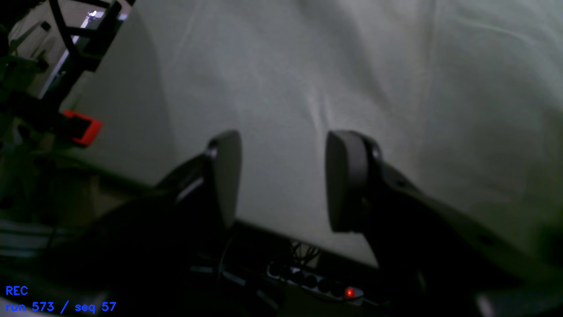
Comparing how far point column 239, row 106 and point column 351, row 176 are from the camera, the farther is point column 239, row 106.
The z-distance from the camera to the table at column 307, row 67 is 22.8 cm.
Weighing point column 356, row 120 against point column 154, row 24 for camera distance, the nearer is point column 356, row 120.
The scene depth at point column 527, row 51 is 18.6 cm.
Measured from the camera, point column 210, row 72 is 25.2 cm away.
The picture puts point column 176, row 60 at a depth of 26.8 cm.
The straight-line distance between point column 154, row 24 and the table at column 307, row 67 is 21.2 cm.
